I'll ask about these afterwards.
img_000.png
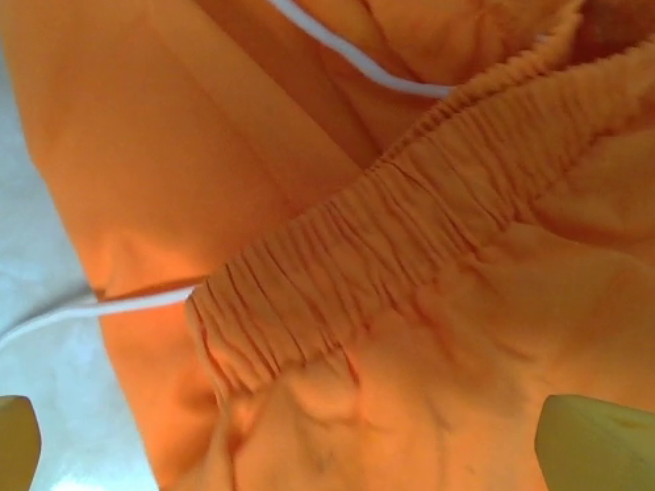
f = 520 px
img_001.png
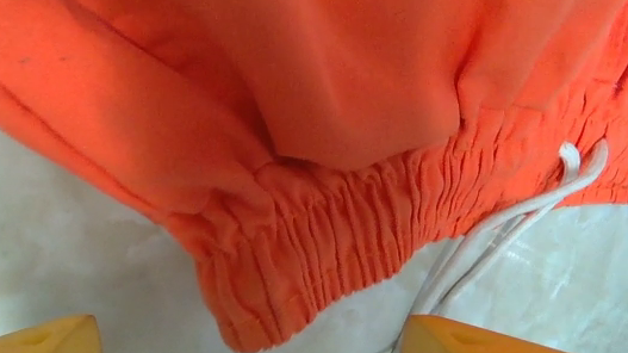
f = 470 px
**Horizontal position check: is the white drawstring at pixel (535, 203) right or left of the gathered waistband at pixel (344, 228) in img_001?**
right

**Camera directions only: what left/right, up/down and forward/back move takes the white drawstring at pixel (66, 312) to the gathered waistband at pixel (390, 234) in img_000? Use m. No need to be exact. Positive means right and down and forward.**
+0.12, -0.03, -0.05

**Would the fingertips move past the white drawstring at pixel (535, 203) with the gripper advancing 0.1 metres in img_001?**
Yes.

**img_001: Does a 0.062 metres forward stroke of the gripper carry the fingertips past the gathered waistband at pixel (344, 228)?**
Yes.

